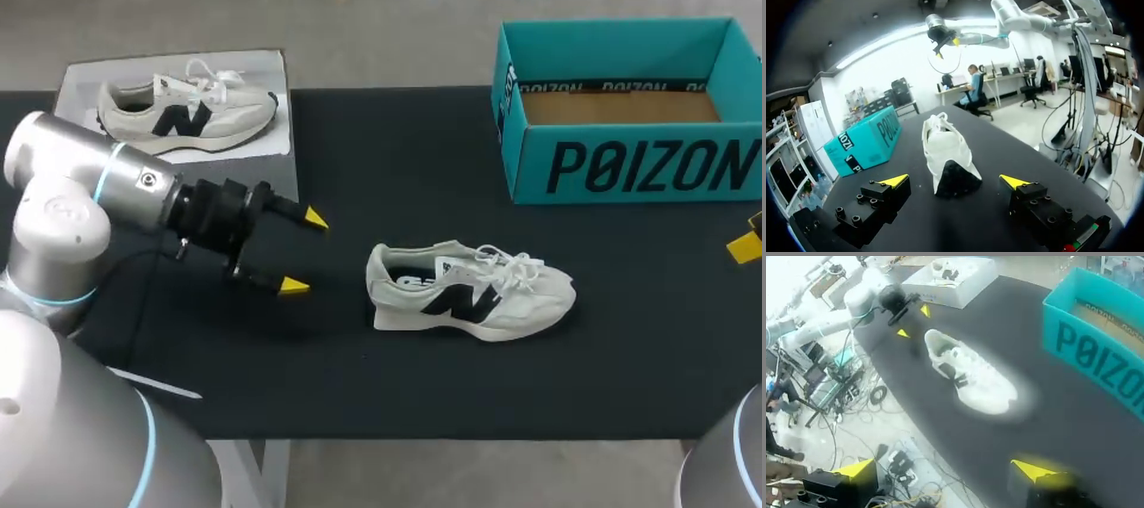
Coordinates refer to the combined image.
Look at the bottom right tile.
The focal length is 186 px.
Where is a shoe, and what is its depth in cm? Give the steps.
Position in the image: (973, 371)
Edge pixels: (955, 385), (980, 355)
Span in the image = √((980 − 955)² + (385 − 355)²) = 39 px
Real span ≈ 9.6 cm
Distance from the camera = focal length × real span ÷ span in the image = 186 × 9.6 ÷ 39 = 45.8 cm
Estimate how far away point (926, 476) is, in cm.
106.6
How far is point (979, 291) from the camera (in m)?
0.674
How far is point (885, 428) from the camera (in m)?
1.499
